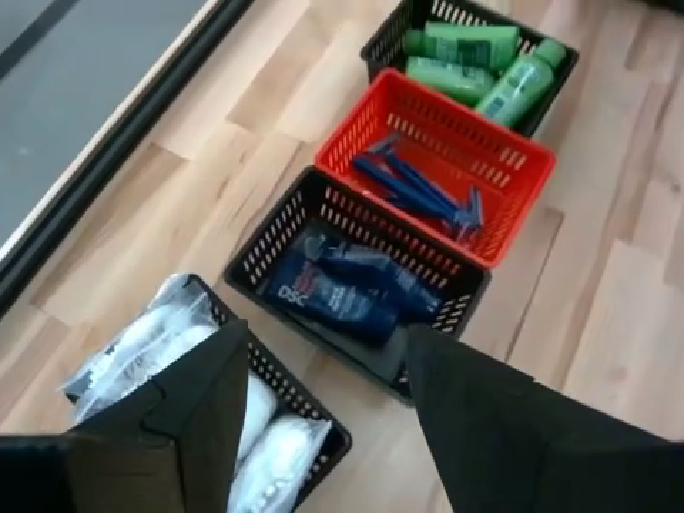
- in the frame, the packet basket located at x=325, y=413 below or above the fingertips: below
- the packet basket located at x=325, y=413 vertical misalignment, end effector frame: down 133 millimetres
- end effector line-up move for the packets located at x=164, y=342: left 87 millimetres, down 91 millimetres
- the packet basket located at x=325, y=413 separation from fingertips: 195 millimetres
